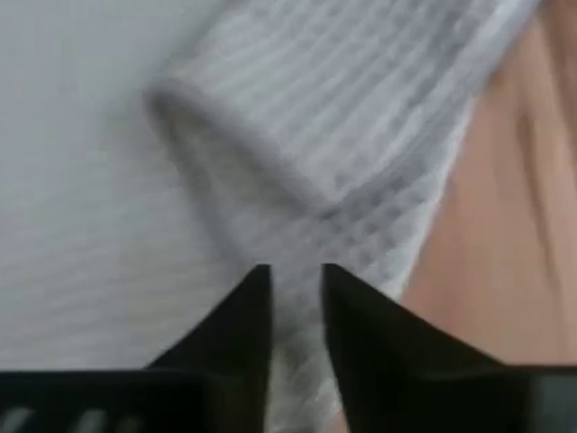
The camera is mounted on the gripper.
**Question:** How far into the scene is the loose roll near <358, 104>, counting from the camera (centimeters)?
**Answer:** 12.9 centimeters

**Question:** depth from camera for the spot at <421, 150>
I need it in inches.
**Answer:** 4.9 inches

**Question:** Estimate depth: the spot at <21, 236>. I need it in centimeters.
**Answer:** 16.7 centimeters

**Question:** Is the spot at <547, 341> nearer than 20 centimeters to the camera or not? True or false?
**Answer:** true

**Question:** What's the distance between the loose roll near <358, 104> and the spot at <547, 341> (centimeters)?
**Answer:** 8.6 centimeters

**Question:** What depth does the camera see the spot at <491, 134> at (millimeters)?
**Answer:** 131 millimeters

